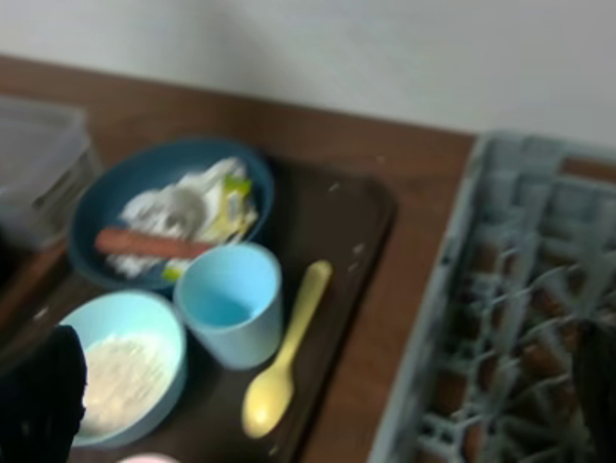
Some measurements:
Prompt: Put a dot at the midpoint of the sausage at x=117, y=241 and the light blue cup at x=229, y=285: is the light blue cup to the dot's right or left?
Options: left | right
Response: right

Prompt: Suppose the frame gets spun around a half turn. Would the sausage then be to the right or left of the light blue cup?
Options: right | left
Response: right

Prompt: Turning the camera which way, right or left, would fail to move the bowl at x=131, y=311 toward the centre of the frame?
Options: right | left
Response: right

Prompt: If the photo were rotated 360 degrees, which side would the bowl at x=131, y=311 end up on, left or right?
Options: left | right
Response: left

